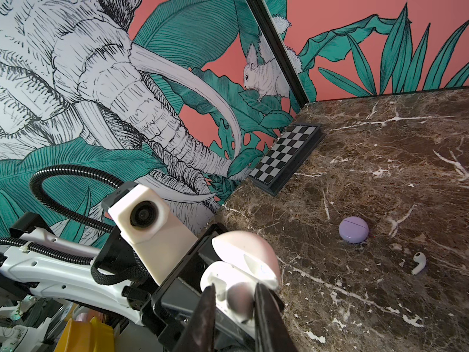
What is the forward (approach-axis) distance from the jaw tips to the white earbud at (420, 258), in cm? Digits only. 15
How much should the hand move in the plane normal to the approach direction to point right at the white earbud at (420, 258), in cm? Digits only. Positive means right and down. 28, 14
